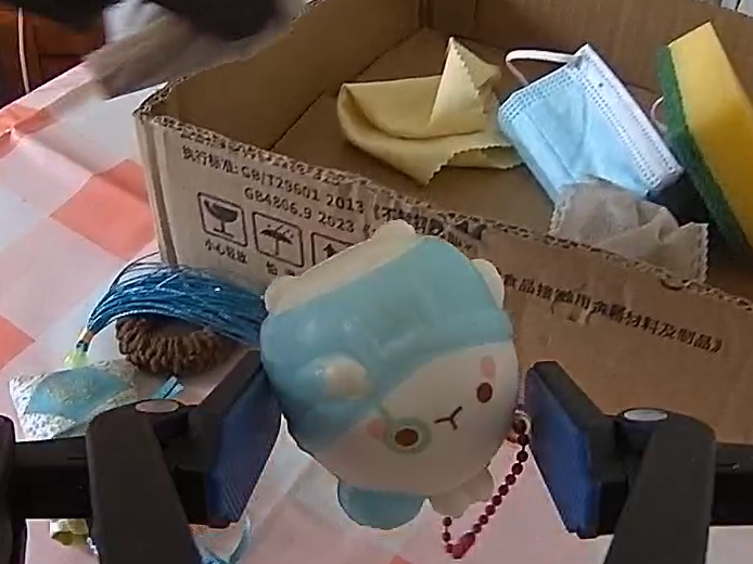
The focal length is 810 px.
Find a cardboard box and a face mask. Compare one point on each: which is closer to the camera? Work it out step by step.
Cardboard box: at (259, 184), depth ≈ 27.4 cm
Face mask: at (573, 126), depth ≈ 34.4 cm
Comparison: 27.4 < 34.4
Closer: cardboard box
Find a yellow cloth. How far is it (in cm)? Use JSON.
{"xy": [441, 122], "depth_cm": 36.4}
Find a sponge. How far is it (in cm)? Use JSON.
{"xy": [717, 136], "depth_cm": 28.6}
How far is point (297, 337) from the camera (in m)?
0.122
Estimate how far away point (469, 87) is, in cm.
36.6
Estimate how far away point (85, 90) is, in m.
0.440
